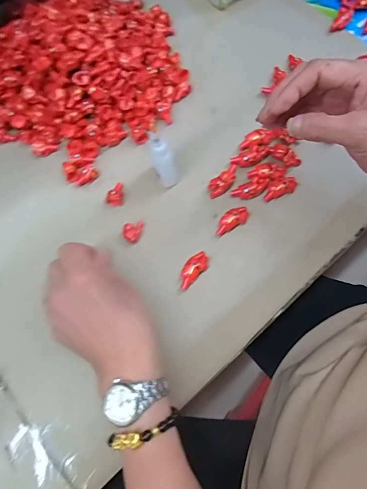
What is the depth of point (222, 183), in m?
0.373
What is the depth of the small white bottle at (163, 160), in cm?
35.1
